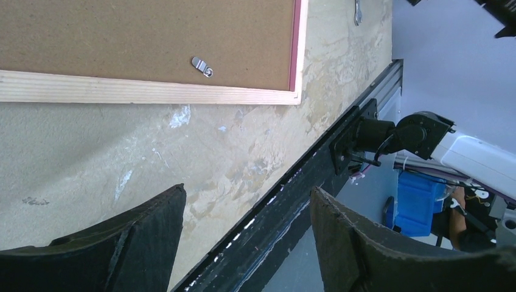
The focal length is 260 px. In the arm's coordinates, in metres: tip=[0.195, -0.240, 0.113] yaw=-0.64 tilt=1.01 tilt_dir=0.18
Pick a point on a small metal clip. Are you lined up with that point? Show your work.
Small metal clip: at (198, 63)
Where the gripper would land if it went straight down: (162, 162)
Offset right in the picture ~ 0.027 m
Offset up in the picture ~ 0.080 m
Picture right, in the arm's axes = (cos(yaw), sin(yaw)) = (cos(-0.64), sin(-0.64)) = (0.802, -0.597)
Picture up, in the arm's axes = (-sin(yaw), cos(yaw)) = (0.597, 0.802)
Move = offset right * picture right + offset up * picture up = 0.027 * (0.802, -0.597) + 0.080 * (0.597, 0.802) = (0.069, 0.048) m
New position = tip + move = (0.195, -0.240) + (0.069, 0.048) = (0.264, -0.192) m
Distance to move = sqrt(0.069**2 + 0.048**2) = 0.084 m
Lined up (within 0.02 m)? 0.084 >= 0.02, so no
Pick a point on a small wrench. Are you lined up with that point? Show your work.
Small wrench: at (359, 14)
Where the gripper would land if it went straight down: (162, 162)
Offset right in the picture ~ 0.356 m
Offset up in the picture ~ 0.197 m
Picture right, in the arm's axes = (cos(yaw), sin(yaw)) = (cos(-0.64), sin(-0.64)) = (0.802, -0.597)
Picture up, in the arm's axes = (-sin(yaw), cos(yaw)) = (0.597, 0.802)
Move = offset right * picture right + offset up * picture up = 0.356 * (0.802, -0.597) + 0.197 * (0.597, 0.802) = (0.403, -0.055) m
New position = tip + move = (0.195, -0.240) + (0.403, -0.055) = (0.598, -0.295) m
Distance to move = sqrt(0.403**2 + (-0.055)**2) = 0.407 m
Lined up (within 0.02 m)? 0.407 >= 0.02, so no
